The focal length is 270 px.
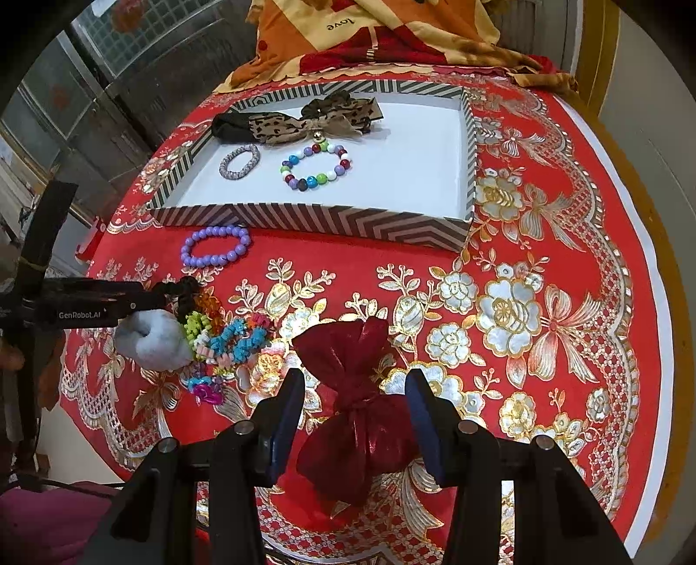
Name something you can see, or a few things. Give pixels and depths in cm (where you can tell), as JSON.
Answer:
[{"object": "grey hair tie", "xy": [238, 161]}, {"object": "leopard bow", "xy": [313, 117], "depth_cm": 24.9}, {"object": "dark red bow", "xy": [352, 391], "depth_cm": 14.1}, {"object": "striped tray", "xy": [313, 219], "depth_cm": 18.6}, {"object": "red flowered cloth", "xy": [543, 283], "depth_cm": 15.9}, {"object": "white fluffy scrunchie", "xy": [152, 341], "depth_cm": 15.0}]

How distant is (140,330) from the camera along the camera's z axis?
0.161 metres

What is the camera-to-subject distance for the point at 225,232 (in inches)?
8.78

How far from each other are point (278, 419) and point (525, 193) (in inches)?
10.01

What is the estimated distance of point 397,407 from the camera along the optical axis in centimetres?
13.5

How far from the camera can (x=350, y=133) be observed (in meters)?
0.238

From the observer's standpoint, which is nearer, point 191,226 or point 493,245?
point 493,245

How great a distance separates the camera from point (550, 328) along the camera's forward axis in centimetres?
14.7

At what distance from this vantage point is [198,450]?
2.71 inches

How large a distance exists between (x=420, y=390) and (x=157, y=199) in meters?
0.335

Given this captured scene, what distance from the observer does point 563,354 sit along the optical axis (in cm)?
13.9

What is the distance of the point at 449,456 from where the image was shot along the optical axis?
0.067 metres

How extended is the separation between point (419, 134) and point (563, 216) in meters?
0.166

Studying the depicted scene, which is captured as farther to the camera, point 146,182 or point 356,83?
point 146,182

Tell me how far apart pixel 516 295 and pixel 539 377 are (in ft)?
0.192

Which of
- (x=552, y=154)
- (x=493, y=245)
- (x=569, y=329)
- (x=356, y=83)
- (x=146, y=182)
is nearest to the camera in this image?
(x=569, y=329)

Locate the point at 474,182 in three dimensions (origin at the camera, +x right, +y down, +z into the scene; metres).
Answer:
(0.084, -0.086, 0.154)

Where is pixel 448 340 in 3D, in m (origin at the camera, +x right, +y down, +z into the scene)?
(0.062, 0.020, 0.161)
